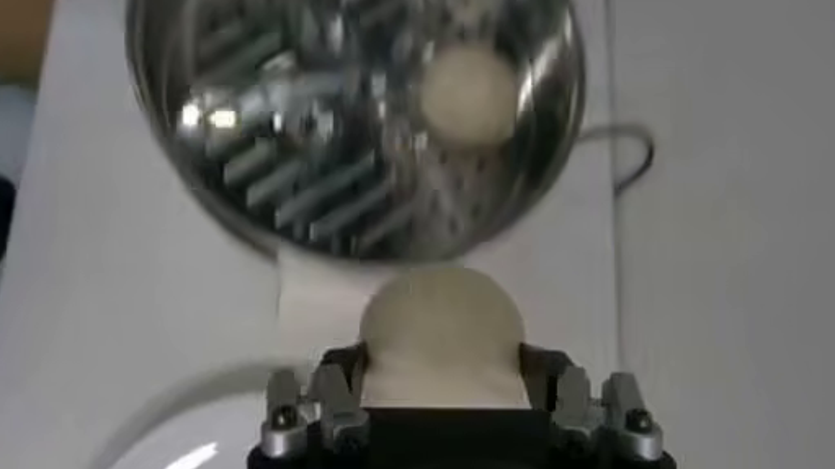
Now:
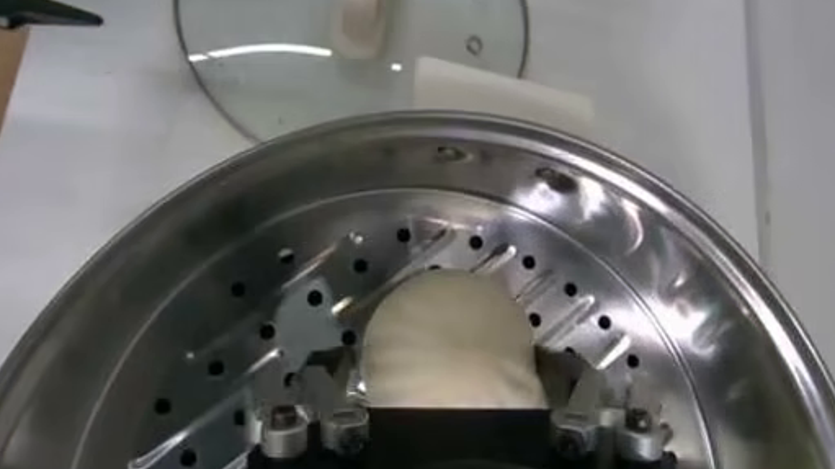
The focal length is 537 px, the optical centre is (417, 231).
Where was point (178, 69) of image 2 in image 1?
out of view
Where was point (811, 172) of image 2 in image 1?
out of view
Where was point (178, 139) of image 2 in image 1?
out of view
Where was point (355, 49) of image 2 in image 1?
out of view
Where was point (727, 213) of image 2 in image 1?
[583, 19]
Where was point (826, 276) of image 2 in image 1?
[652, 62]
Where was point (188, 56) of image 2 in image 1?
out of view
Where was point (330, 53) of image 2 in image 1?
out of view
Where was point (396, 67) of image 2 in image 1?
out of view
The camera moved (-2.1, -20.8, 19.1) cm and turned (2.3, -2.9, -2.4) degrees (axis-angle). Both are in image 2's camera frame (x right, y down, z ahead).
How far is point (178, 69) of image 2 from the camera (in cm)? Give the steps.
Match in image 1: out of view, so can't triangulate
Depth ≈ 40.0 cm
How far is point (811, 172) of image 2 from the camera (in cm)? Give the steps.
Match in image 1: out of view, so can't triangulate
Depth ≈ 47.8 cm
